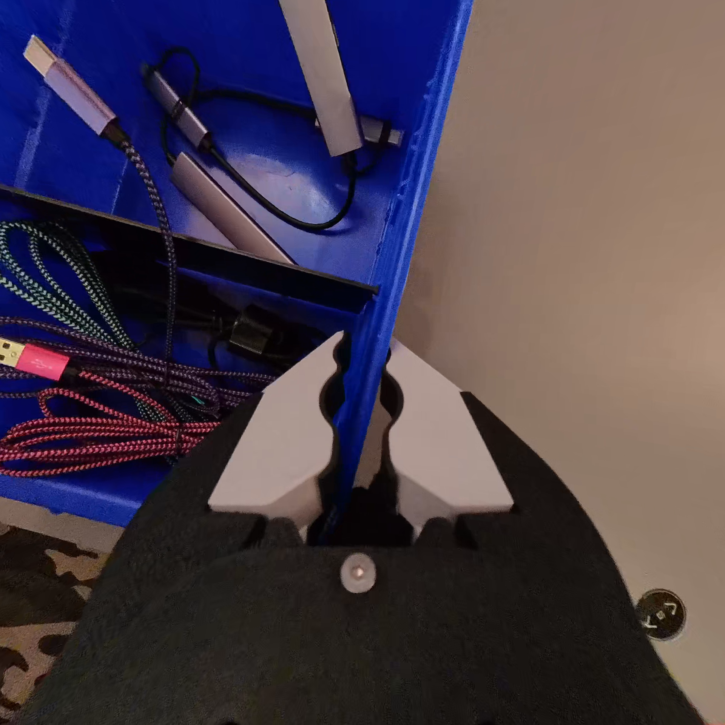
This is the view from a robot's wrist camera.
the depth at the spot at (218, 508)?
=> ~62 mm
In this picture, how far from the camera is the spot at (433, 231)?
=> ~212 mm
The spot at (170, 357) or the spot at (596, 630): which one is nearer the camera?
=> The spot at (596, 630)
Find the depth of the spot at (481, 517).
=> ~62 mm
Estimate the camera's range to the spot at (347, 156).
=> ~189 mm
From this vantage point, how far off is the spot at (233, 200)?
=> ~195 mm
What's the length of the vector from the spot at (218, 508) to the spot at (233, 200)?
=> ~195 mm
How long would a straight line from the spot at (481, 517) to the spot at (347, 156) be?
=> ~206 mm
